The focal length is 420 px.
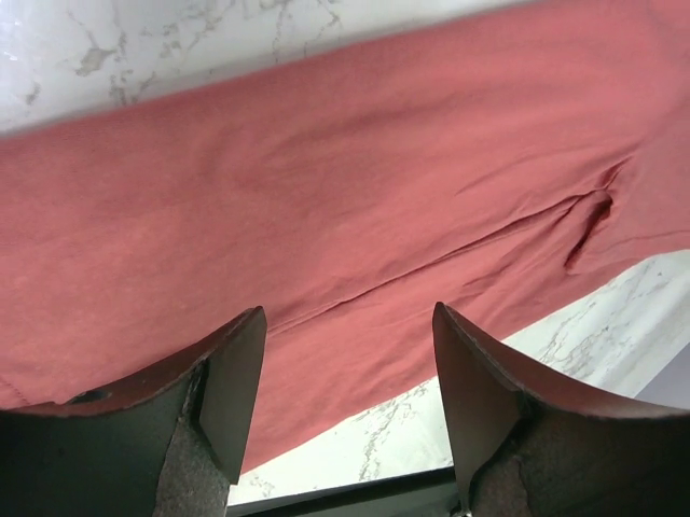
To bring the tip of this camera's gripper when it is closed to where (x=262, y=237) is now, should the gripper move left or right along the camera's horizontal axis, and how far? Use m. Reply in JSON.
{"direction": "left", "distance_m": 0.040}

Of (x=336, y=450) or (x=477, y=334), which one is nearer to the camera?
(x=477, y=334)

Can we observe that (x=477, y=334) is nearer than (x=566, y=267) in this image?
Yes

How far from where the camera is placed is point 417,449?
1.413ft

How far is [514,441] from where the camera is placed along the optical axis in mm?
75

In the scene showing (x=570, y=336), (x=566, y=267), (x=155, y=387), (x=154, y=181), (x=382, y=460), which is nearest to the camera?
(x=155, y=387)

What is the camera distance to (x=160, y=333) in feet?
0.671

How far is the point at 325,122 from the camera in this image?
0.182 meters

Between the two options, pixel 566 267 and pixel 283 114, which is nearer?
pixel 283 114

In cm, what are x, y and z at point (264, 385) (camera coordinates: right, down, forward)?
(-5.3, 7.7, 25.9)

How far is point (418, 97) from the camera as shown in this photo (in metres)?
0.196

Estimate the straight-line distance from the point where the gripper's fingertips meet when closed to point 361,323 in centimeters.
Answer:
12.4

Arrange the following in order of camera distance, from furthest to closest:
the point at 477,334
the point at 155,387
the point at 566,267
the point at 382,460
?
the point at 382,460, the point at 566,267, the point at 477,334, the point at 155,387

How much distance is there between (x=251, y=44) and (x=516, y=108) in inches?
5.80

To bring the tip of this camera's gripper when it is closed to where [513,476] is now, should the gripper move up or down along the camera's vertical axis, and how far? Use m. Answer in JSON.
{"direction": "down", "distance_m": 0.020}

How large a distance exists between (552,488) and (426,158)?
0.587ft

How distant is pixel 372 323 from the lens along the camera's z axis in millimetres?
276

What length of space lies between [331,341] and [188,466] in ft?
0.621

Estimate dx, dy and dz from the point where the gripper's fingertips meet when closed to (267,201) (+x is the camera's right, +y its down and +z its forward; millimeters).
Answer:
(-36, -45, 42)

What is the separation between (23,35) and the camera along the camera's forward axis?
12.3cm

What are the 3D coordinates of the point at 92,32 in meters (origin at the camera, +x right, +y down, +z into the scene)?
(-0.080, -0.071, 0.130)

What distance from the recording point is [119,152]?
15.2 cm

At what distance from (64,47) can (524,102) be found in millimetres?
210

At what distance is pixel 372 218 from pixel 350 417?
182 millimetres

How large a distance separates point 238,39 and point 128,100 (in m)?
0.044

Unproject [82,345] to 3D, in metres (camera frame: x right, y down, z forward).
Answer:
(-0.121, 0.038, 0.188)

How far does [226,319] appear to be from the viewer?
0.218 metres
